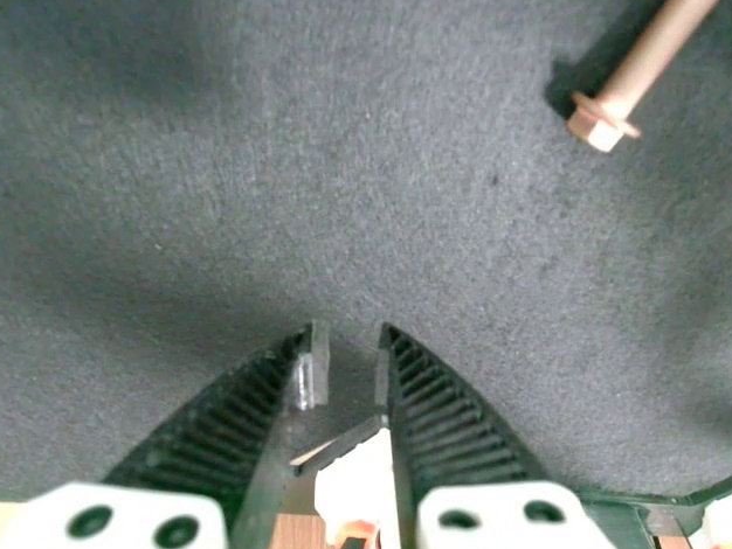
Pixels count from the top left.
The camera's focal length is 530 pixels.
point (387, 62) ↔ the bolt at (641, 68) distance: 6.4 cm
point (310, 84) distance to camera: 14.3 cm
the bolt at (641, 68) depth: 13.4 cm
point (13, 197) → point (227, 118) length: 7.2 cm
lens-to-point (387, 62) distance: 14.0 cm
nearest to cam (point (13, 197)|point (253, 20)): point (253, 20)
